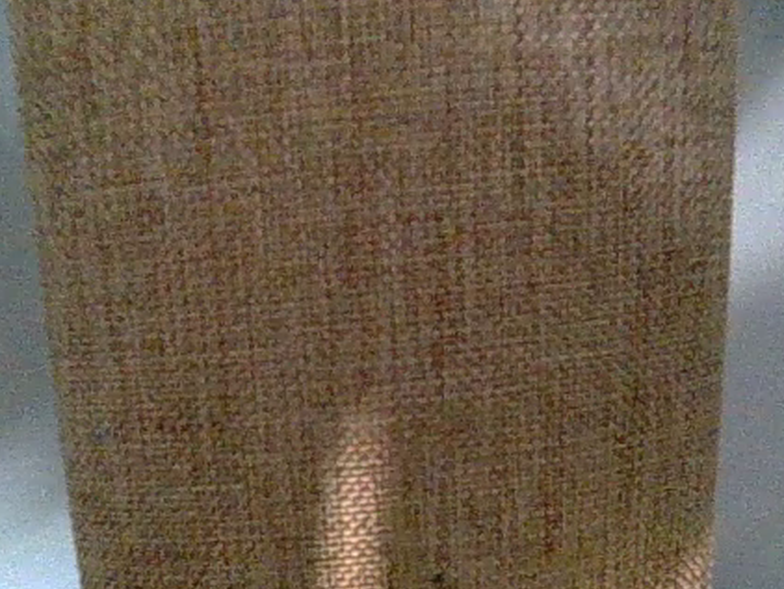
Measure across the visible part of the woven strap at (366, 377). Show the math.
Physical size: about 6.4 cm
Edges: (54, 377), (719, 377)
Size in the image = 719 - 54 = 665 px
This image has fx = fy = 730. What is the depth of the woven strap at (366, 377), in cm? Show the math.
Distance from the camera = focal length * physical size / size in the image = 730 * 6.4 / 665 = 7.0 cm
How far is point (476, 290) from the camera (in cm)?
6.8
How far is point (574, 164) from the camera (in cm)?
6.6
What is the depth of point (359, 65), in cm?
6.4
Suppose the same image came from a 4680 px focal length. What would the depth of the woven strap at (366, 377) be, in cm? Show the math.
Distance from the camera = focal length * physical size / size in the image = 4680 * 6.4 / 665 = 45.0 cm
